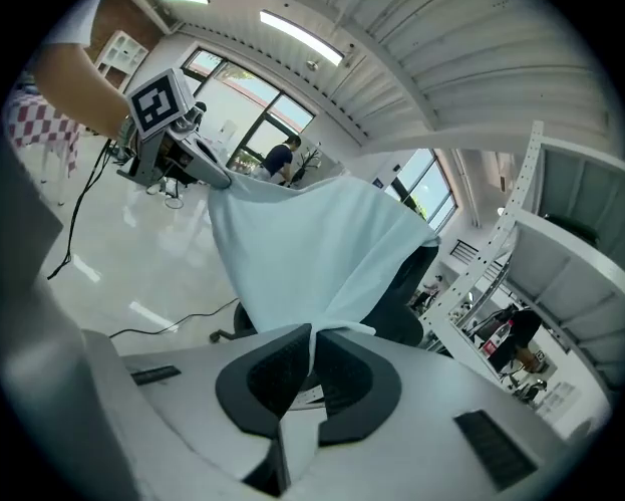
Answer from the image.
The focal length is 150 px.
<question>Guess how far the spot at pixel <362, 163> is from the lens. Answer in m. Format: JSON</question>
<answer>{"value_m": 3.16}</answer>
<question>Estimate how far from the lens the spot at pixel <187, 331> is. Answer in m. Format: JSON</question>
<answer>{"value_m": 0.74}</answer>
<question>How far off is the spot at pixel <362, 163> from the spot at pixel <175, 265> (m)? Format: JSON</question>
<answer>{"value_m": 3.83}</answer>
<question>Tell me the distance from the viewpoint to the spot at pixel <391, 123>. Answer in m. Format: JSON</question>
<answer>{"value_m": 1.92}</answer>
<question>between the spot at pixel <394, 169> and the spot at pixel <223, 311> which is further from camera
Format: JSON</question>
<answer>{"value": "spot at pixel <394, 169>"}</answer>
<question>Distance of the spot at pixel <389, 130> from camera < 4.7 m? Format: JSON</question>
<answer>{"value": true}</answer>
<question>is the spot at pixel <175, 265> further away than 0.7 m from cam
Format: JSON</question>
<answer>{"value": true}</answer>
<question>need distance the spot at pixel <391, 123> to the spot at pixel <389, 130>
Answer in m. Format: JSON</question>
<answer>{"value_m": 0.18}</answer>
